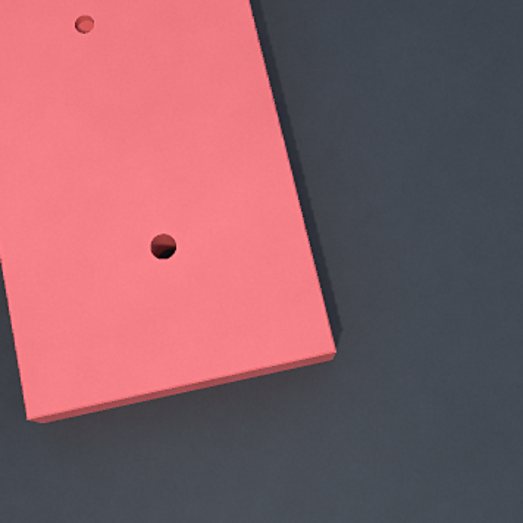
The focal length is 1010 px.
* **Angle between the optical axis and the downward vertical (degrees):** 12
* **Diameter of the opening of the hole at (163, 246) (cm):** 0.7
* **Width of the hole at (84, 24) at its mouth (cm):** 0.6
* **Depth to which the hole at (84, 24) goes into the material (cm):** 0.4
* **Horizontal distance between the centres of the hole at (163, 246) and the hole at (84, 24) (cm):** 7.1
